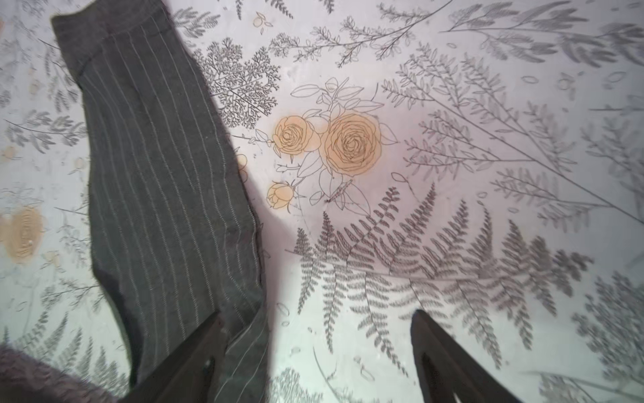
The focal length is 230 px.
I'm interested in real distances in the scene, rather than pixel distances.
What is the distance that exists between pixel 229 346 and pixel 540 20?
263mm

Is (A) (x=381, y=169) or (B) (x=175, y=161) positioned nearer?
(A) (x=381, y=169)

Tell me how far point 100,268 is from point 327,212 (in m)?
0.177

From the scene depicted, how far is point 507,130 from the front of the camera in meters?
0.129

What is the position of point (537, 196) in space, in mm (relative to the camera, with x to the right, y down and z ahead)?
(120, 0, 123)

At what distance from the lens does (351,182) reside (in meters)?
0.144

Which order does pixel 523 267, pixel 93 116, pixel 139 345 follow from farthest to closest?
1. pixel 93 116
2. pixel 139 345
3. pixel 523 267

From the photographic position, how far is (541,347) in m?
0.115

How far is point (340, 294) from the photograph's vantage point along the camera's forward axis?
5.40 inches

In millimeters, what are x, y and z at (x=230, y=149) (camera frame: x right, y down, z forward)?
(-64, -32, 163)

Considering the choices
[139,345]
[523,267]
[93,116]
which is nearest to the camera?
[523,267]

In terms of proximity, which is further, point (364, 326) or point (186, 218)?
point (186, 218)

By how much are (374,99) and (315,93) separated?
1.60 inches

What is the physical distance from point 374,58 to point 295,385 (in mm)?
200

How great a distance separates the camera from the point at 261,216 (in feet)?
0.506

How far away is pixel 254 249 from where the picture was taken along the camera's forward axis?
0.463 feet

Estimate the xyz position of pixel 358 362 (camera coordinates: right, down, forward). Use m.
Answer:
(0.023, 0.090, 0.131)

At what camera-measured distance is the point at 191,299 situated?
0.151 m

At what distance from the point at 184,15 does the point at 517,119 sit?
0.254 m

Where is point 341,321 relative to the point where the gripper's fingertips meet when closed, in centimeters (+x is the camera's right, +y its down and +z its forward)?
(1.5, 2.0, 4.1)

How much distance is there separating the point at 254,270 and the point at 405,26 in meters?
0.177

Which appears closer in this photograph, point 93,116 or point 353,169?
point 353,169

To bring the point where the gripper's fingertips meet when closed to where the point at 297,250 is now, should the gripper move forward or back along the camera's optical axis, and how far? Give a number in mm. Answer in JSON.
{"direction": "forward", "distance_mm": 52}

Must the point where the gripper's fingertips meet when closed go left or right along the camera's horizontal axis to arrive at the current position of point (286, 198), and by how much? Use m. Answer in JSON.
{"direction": "left", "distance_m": 0.020}

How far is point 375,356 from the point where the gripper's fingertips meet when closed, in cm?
6.0

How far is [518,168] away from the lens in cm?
12.6

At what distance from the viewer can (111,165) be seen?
7.26 inches
